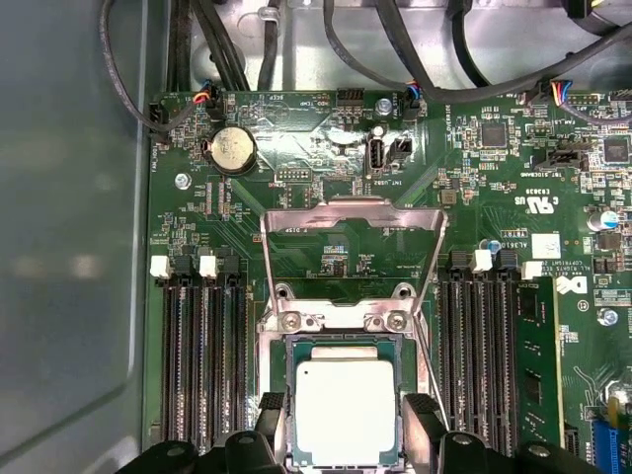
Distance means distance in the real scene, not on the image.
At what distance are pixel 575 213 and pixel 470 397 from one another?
0.321 feet

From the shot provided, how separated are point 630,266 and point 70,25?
24.8cm

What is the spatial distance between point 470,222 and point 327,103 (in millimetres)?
87

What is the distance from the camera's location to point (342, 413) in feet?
0.544

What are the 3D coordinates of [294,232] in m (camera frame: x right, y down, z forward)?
(-0.009, -0.005, 0.179)

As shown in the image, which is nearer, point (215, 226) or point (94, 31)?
point (94, 31)

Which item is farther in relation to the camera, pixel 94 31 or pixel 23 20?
pixel 94 31

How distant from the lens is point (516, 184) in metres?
0.182

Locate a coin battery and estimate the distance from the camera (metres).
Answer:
[232, 148], 0.178 metres

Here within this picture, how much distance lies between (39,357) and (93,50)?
10.9cm

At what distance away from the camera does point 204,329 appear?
0.175 m

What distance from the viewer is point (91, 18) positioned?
0.464 feet

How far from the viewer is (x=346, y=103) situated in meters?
0.183

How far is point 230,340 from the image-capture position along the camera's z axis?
6.87 inches

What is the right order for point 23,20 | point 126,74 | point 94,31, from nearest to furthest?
1. point 23,20
2. point 94,31
3. point 126,74

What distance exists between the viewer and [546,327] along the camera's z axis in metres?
0.150

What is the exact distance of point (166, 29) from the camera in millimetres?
203

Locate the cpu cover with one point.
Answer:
[351, 211]

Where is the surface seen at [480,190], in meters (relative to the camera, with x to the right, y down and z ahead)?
(0.077, -0.025, 0.182)
